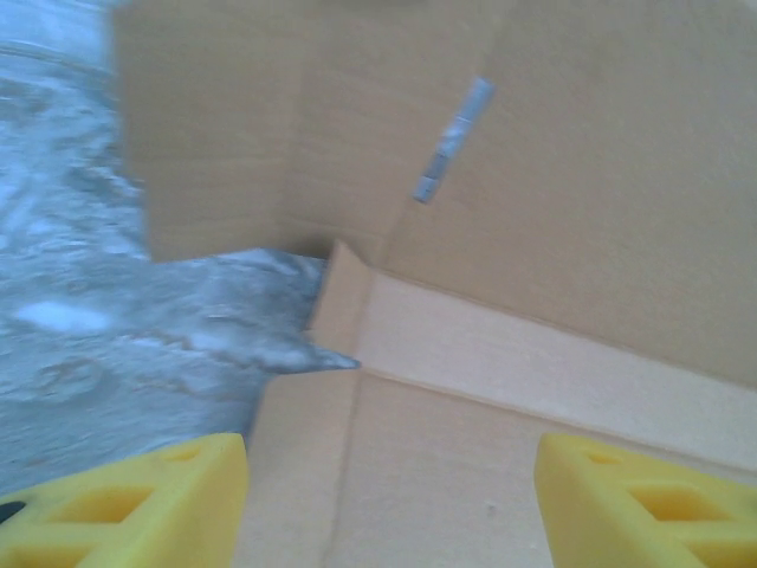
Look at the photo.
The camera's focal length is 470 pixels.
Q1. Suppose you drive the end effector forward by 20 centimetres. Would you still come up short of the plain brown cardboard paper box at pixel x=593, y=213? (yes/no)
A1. no

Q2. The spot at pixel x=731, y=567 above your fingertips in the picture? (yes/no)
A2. no

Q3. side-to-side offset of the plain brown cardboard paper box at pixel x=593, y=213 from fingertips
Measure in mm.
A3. 89 to the right

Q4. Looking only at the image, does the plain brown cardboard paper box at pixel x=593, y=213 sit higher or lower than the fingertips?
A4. higher

